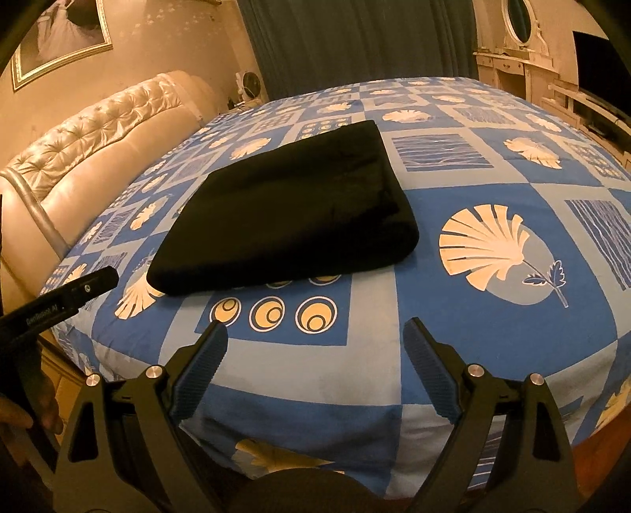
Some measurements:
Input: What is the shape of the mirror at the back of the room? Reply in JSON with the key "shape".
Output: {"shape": "oval"}
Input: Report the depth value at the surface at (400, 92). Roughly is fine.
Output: 80 centimetres
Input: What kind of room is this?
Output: It looks like a bedroom.
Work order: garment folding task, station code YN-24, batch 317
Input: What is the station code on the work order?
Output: The station code is YN-24.
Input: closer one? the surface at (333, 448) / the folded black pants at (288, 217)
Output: The surface at (333, 448)
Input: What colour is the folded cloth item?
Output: Black
